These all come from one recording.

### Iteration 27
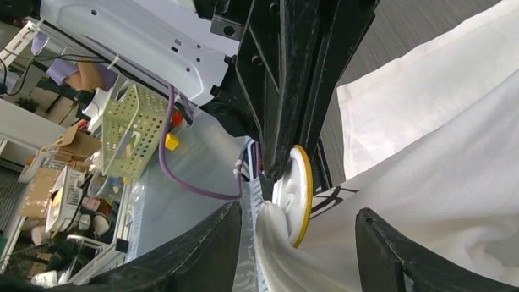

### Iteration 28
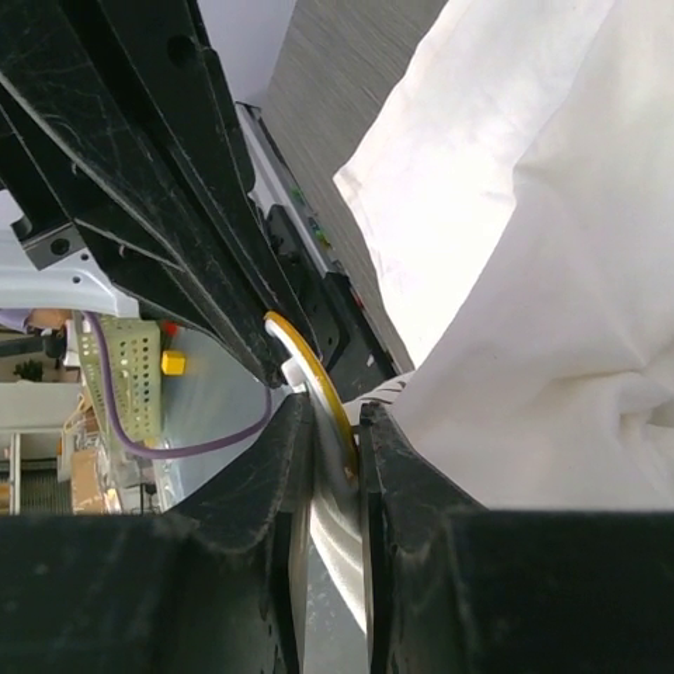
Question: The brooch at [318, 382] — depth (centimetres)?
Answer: ~13.7 cm.

